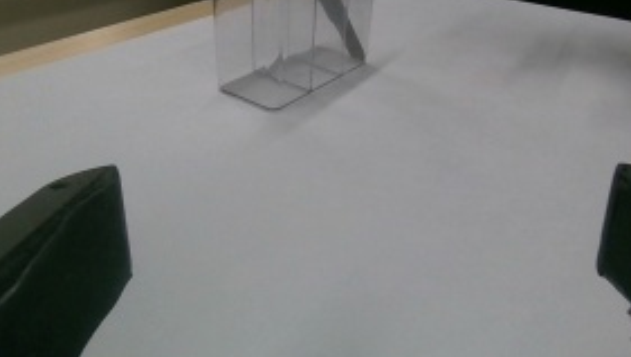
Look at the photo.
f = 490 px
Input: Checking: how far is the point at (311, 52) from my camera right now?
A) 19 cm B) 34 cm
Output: B
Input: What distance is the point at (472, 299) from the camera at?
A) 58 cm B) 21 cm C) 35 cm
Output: B
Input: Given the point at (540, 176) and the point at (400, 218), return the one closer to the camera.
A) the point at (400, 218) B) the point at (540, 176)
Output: A
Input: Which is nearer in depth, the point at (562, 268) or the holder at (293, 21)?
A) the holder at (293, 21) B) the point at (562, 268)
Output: B
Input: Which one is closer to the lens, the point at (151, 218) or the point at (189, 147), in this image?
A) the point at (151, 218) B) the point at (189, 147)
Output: A
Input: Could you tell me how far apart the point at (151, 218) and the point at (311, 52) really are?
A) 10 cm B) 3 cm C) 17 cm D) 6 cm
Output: C
